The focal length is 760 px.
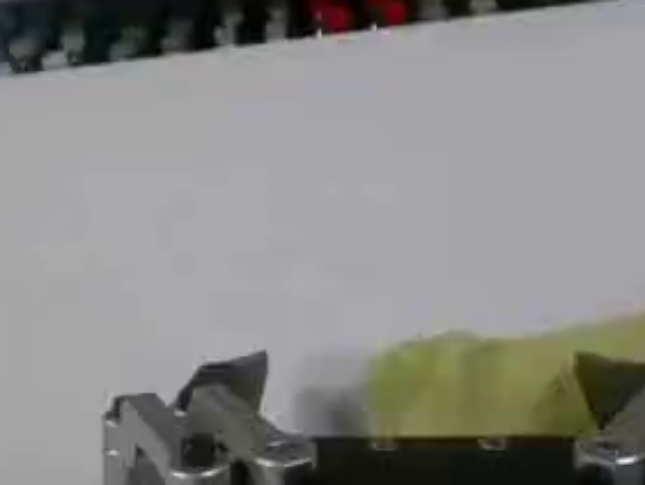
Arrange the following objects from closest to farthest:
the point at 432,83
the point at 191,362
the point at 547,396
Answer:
the point at 547,396 → the point at 191,362 → the point at 432,83

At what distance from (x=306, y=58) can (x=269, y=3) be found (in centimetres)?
72.4

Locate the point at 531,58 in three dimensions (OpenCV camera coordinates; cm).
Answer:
(11.5, -10.1, 40.5)

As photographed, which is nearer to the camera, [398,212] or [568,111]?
[398,212]

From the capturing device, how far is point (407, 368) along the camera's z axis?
0.237 m

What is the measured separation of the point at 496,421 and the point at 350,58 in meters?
0.266

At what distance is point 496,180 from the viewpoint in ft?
1.038

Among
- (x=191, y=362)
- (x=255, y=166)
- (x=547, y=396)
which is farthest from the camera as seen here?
(x=255, y=166)

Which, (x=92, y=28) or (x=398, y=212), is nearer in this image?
(x=398, y=212)

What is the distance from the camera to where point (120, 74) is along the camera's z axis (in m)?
0.451

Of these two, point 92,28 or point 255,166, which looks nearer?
point 255,166

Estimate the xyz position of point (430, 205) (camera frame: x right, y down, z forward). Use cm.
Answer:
(4.5, -1.5, 30.9)

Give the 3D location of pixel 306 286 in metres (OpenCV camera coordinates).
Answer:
(-0.005, 0.015, 0.278)

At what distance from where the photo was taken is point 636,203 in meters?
0.291

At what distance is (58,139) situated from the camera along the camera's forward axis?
39.6cm

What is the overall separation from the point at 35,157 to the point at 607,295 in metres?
0.277

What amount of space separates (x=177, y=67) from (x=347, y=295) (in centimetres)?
23.7

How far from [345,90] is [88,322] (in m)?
0.190

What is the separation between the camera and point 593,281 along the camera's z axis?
0.260 metres

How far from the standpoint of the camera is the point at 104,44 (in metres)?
1.092

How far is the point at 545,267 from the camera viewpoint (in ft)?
0.882

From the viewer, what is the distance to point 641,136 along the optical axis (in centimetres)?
33.0

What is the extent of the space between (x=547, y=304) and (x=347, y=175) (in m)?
0.115
